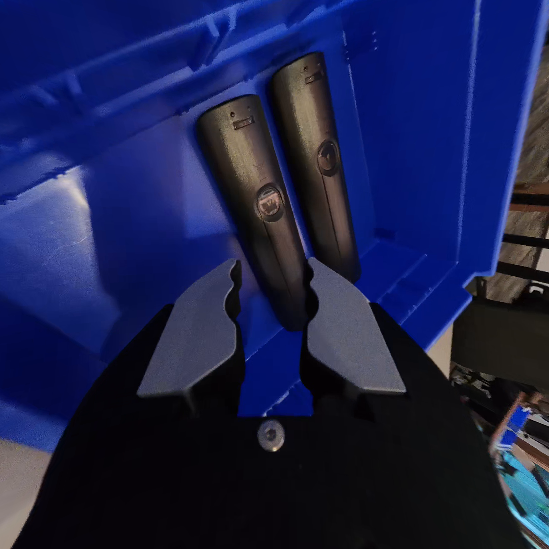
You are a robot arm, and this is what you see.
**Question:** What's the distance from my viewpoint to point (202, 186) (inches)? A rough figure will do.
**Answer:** about 6 in

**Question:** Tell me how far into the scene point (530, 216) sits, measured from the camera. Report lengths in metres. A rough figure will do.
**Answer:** about 3.07 m

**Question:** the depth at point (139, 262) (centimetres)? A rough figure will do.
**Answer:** about 14 cm

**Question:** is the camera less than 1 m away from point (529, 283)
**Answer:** no

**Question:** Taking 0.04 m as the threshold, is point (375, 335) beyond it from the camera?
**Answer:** yes

